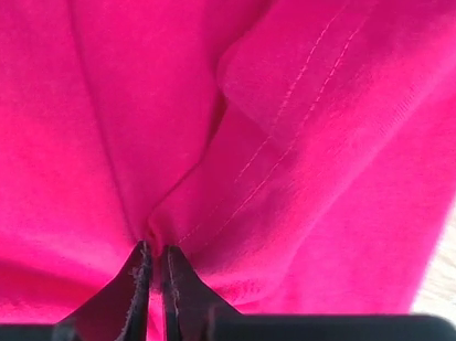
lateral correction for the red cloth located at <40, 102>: Left
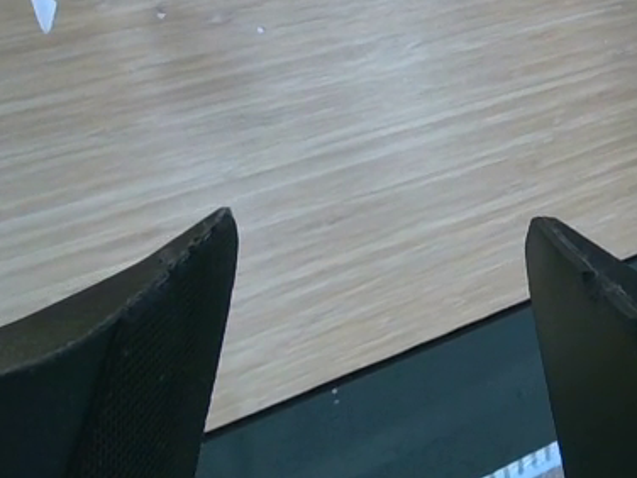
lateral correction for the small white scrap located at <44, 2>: Left
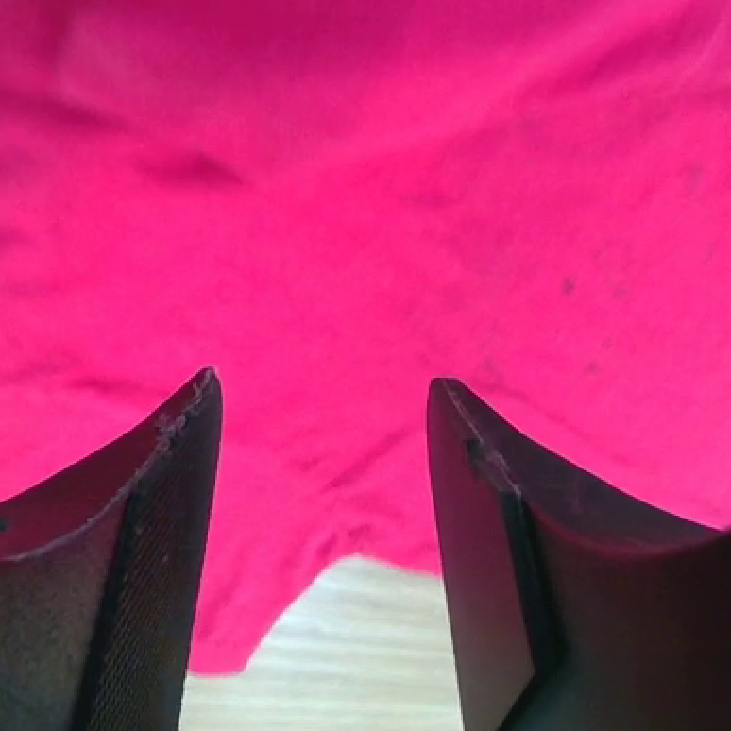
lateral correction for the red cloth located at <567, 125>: Right
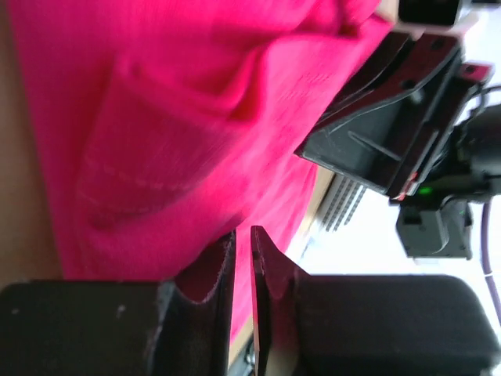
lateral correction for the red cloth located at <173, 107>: Left
